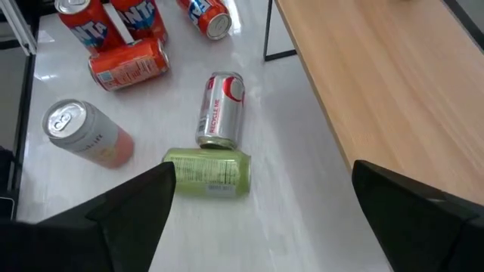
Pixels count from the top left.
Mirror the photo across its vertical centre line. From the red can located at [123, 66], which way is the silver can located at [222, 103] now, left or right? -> Left
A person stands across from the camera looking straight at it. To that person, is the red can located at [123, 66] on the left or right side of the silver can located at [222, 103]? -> Right
